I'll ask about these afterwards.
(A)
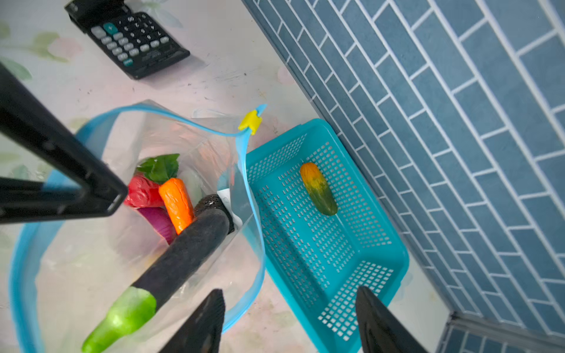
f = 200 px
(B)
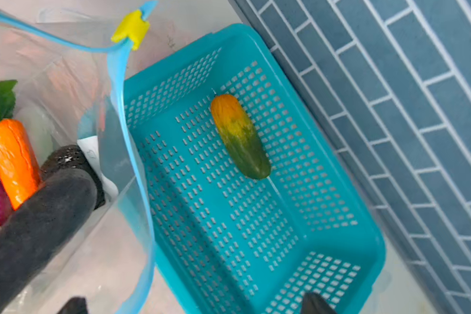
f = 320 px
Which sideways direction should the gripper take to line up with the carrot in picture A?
left
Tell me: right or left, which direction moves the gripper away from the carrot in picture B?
right
